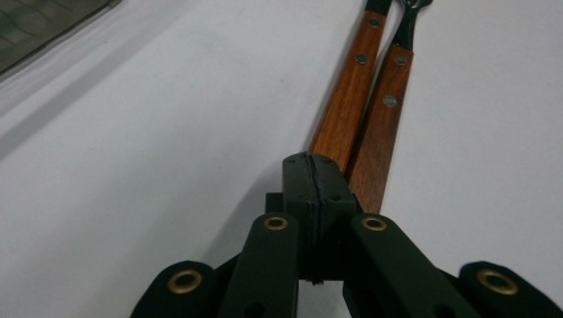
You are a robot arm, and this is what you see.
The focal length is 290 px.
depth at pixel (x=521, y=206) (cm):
12.0
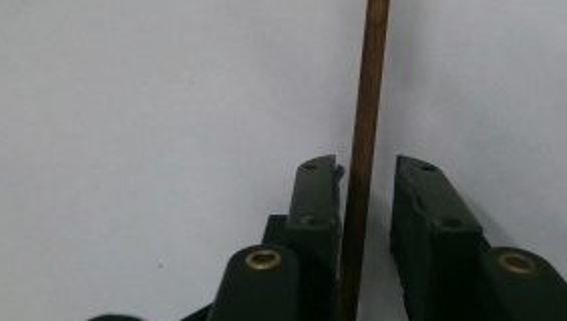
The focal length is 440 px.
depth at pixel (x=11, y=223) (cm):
13.0
